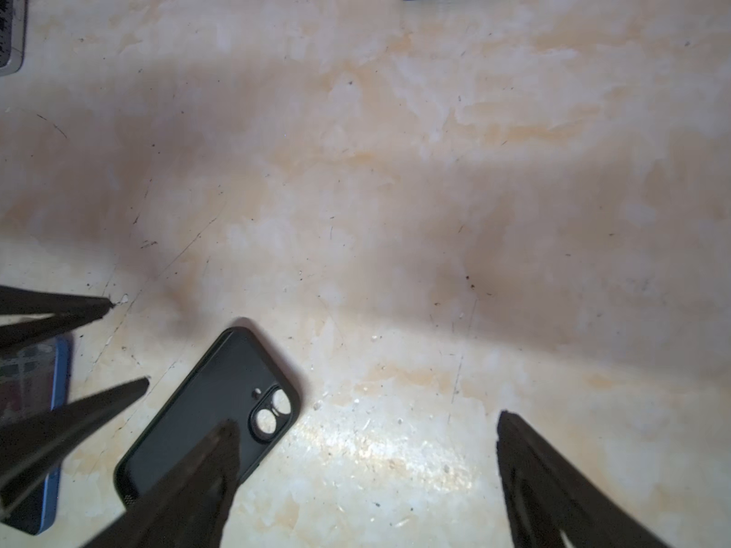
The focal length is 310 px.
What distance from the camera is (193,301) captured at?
8.84 inches

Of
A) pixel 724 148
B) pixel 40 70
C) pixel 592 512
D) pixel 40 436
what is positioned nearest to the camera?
pixel 592 512

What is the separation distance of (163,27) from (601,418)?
0.39 m

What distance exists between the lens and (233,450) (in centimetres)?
9.3

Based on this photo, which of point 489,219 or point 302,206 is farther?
point 302,206

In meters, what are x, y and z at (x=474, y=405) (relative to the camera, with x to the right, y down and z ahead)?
(0.062, 0.070, 0.174)

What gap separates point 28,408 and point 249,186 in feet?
0.80

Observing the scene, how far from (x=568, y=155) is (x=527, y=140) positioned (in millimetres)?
23

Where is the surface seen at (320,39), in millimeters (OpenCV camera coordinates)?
(-31, -151, 208)

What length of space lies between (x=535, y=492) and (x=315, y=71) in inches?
9.28

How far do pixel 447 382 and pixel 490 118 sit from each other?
147mm

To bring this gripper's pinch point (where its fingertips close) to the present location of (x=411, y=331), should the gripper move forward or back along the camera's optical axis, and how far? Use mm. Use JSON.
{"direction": "forward", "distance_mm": 89}

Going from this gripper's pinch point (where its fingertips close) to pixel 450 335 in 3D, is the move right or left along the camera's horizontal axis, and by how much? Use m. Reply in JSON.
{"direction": "right", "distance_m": 0.050}

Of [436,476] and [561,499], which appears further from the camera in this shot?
[436,476]

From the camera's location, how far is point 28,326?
171 millimetres

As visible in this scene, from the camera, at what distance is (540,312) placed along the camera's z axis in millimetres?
168

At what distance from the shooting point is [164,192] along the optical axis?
235mm

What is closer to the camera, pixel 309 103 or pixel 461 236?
pixel 461 236

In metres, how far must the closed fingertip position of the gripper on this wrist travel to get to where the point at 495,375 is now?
0.11

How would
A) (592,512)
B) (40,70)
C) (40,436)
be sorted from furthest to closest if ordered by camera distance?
(40,70) > (40,436) > (592,512)

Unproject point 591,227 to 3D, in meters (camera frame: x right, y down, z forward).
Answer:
(0.122, -0.024, 0.163)

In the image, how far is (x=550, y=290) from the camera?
0.17 m

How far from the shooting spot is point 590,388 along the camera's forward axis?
0.526ft

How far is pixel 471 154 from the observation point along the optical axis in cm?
18.0

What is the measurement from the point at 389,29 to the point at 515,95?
0.297 ft

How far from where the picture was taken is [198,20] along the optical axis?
23.5 centimetres

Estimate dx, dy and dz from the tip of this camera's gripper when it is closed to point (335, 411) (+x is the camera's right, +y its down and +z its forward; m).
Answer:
(-0.018, 0.032, 0.099)
